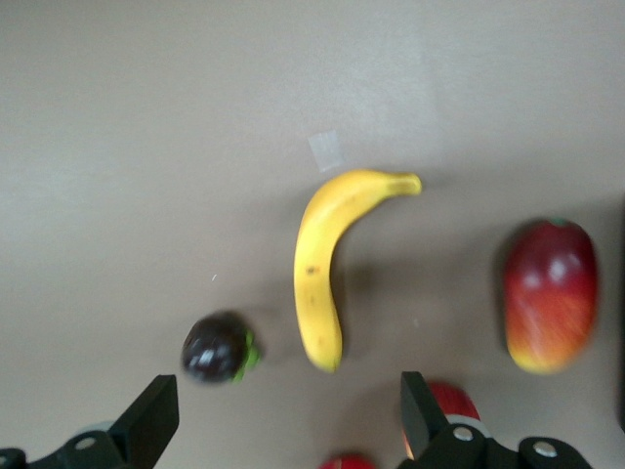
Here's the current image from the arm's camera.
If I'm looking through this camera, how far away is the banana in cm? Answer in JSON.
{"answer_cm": 30.8}
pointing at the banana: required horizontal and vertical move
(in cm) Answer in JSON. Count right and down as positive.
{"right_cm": 1.6, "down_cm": -2.8}
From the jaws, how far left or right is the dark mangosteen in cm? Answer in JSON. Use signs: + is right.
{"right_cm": -7.6}
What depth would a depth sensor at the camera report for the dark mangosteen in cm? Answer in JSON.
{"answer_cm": 33.2}
